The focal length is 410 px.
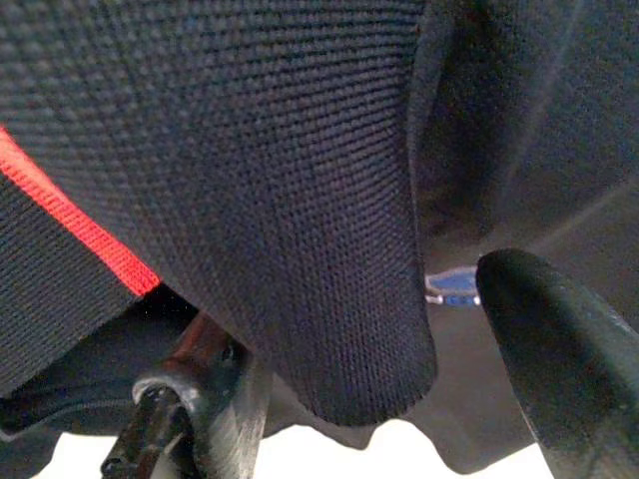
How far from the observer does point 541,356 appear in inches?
2.79

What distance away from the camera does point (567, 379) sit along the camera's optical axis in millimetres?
64

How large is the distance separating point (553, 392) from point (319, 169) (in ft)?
0.179

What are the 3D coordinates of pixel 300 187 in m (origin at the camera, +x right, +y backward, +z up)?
(-0.003, -0.057, 0.007)

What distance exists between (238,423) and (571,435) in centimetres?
5.3

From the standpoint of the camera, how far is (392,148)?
0.064m

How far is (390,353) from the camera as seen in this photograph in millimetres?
73

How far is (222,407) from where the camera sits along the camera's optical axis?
0.197ft

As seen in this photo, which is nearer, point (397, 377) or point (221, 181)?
point (221, 181)

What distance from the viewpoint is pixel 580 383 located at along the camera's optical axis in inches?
2.41

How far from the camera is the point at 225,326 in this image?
6.3 cm

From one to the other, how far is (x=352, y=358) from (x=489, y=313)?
0.124 ft

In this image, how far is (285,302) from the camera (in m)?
0.061

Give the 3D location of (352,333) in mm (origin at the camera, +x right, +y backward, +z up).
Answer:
(5, -66, -16)

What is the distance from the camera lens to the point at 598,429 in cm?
5.8

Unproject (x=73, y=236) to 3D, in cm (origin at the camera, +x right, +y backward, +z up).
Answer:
(-5.0, -8.1, 0.0)
